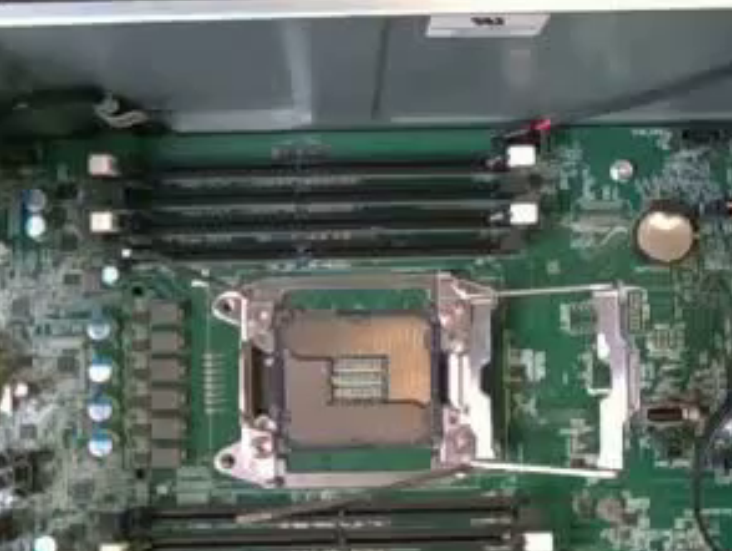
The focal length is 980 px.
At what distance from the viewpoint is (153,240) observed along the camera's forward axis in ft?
1.18

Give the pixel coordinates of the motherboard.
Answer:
(601,360)

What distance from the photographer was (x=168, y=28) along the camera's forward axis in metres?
0.25

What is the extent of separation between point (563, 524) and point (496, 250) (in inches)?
4.04

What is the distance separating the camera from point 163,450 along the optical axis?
350mm

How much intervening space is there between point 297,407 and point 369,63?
13.1 centimetres

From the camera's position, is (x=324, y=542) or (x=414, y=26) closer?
(x=414, y=26)

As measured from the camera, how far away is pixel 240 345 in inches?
13.97

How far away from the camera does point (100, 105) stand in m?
0.33

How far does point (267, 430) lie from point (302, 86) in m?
0.12

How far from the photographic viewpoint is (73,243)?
1.181ft

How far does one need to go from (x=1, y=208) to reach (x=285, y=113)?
112 millimetres

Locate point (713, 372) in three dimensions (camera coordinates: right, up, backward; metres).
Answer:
(0.127, -0.036, -0.359)

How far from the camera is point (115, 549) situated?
33.3 cm

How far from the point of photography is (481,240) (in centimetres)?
36.1

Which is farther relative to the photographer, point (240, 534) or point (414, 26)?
point (240, 534)

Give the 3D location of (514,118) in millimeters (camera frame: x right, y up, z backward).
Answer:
(52, 55, -352)
